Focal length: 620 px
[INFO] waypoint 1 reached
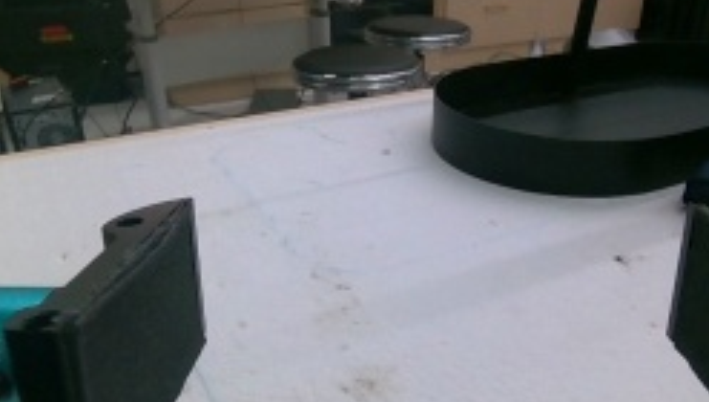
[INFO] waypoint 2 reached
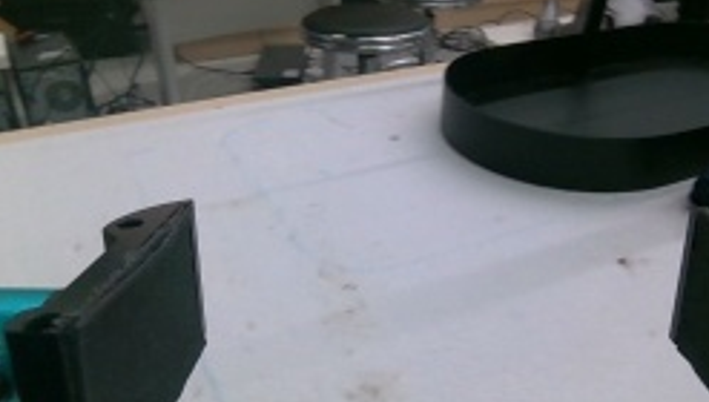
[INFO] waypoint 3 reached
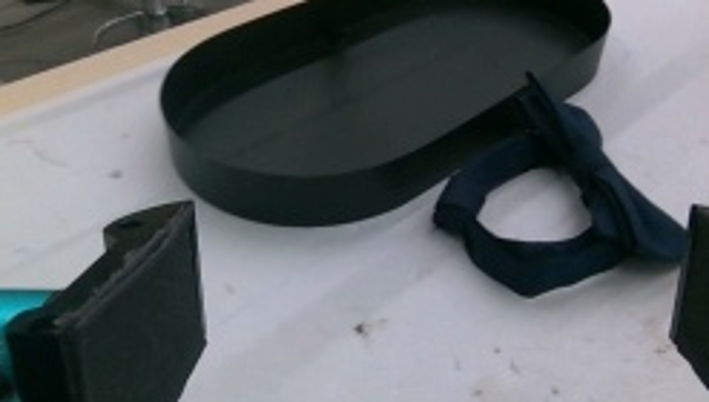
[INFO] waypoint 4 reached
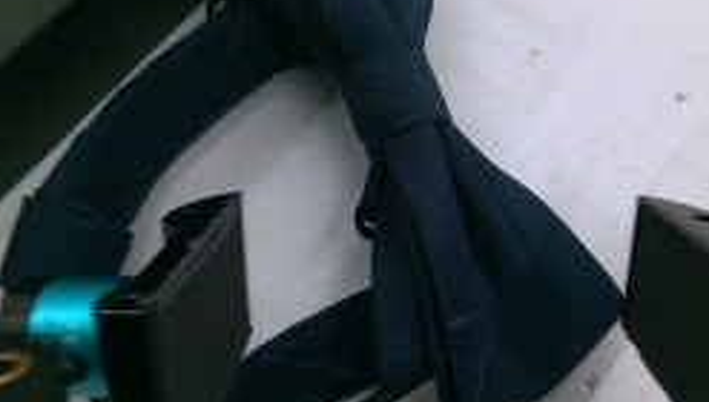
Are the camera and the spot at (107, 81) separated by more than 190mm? No
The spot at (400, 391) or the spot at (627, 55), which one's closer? The spot at (400, 391)
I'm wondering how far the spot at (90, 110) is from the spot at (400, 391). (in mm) About 84mm
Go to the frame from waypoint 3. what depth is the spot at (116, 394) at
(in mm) About 73mm
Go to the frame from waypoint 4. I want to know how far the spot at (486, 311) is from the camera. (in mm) About 104mm
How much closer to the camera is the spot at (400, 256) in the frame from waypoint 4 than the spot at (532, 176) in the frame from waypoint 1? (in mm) 203mm
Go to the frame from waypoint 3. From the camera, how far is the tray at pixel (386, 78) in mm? About 380mm
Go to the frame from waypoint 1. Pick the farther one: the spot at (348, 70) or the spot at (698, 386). The spot at (348, 70)
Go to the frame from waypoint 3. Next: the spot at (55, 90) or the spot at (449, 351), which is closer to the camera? The spot at (449, 351)
